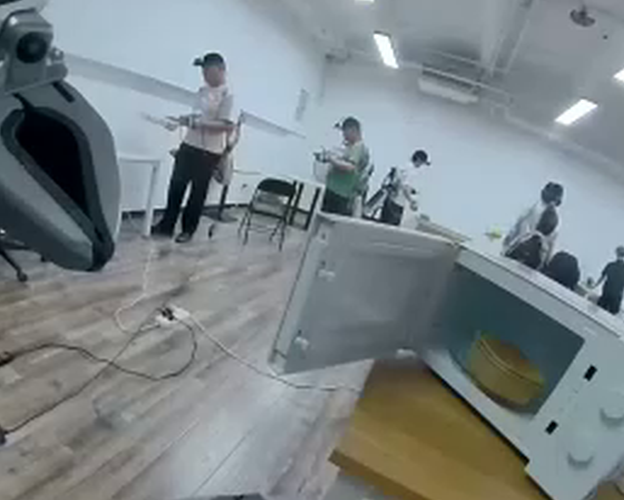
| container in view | Yes. |
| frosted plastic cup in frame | No. |
